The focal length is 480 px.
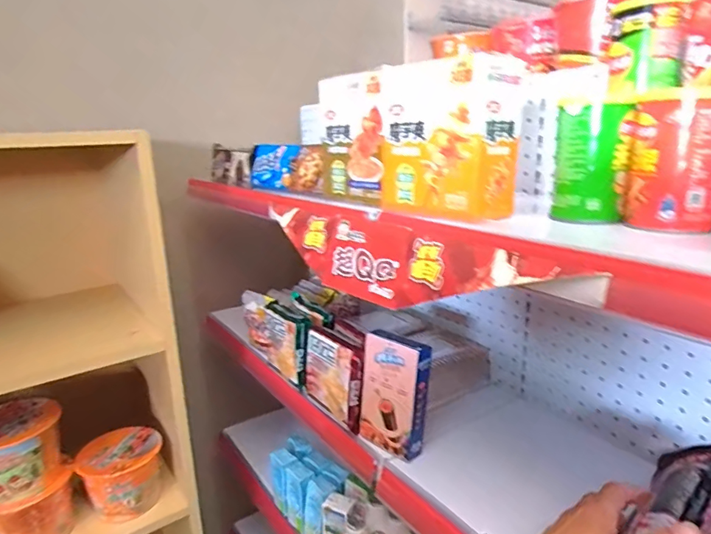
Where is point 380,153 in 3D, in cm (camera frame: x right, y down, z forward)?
(2.7, -12.2, 52.0)

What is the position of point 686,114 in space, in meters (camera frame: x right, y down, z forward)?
(0.261, -0.119, 0.378)

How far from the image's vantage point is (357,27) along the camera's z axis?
1459mm

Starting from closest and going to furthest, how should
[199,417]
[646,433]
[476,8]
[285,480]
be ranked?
1. [646,433]
2. [285,480]
3. [199,417]
4. [476,8]

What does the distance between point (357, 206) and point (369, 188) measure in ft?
0.08

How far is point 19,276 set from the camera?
121.1 cm

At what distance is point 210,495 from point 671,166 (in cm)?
130.4

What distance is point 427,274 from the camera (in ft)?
1.47

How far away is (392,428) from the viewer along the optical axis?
2.057 feet

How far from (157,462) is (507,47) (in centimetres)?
93.1

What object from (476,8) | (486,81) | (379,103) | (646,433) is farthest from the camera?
(476,8)

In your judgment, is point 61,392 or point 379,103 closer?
point 379,103

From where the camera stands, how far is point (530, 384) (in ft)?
2.56

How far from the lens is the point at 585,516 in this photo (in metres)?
0.42

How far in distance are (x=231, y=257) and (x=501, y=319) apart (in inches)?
24.48

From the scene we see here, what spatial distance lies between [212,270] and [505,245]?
856 mm

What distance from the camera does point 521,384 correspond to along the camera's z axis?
793 millimetres

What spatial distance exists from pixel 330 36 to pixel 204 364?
967mm

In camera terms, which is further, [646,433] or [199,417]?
[199,417]

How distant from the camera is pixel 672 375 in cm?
59.1

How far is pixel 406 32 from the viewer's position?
1.46m

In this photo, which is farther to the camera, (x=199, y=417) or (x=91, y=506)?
(x=199, y=417)

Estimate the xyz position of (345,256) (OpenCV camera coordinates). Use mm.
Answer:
(-11, -12, 542)
